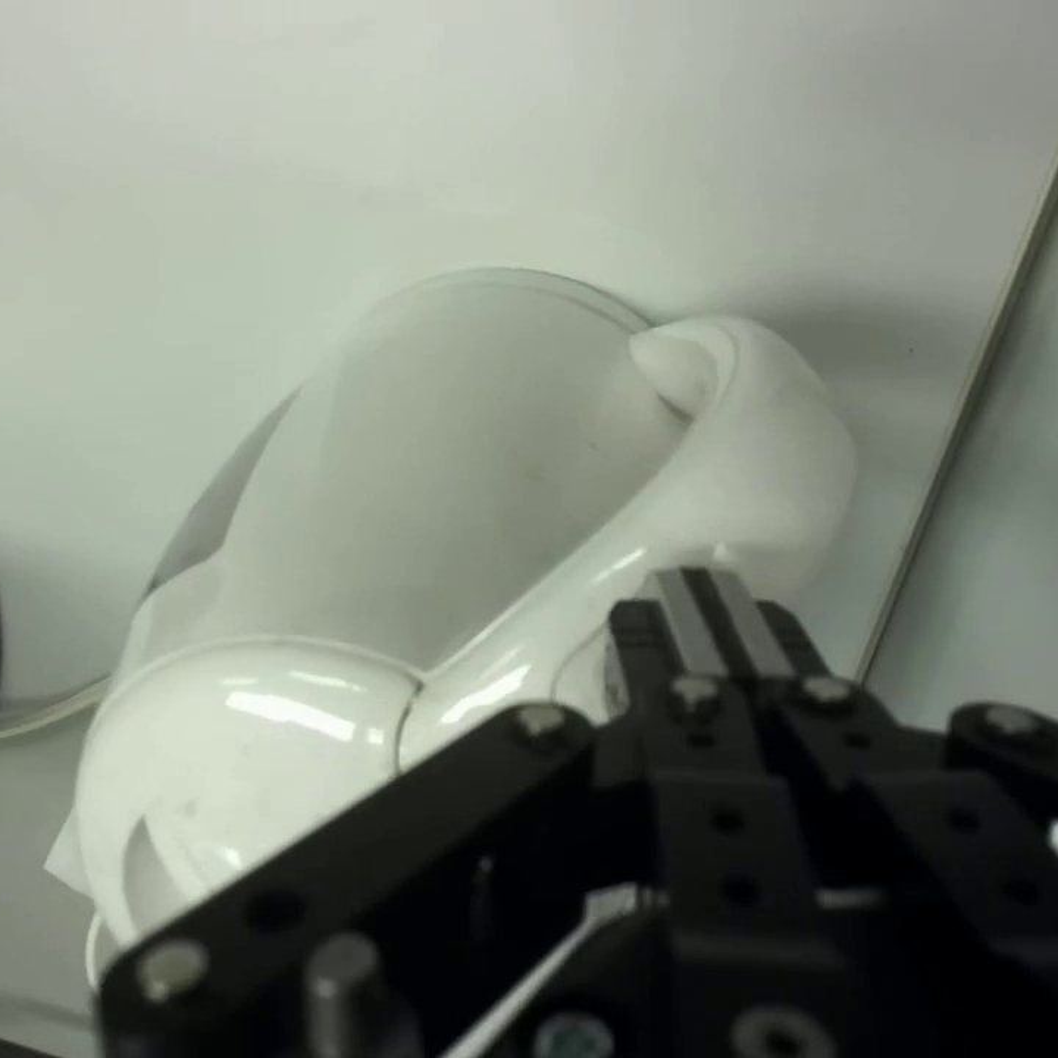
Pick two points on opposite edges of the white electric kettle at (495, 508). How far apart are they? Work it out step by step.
Physical size ≈ 15.3 cm
Opposite edges: (100, 707), (800, 356)
Apparent size = √((800 - 100)² + (707 - 356)²) = 783 px
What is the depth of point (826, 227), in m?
0.35
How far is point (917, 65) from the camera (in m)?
0.33
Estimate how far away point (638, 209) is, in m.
0.36
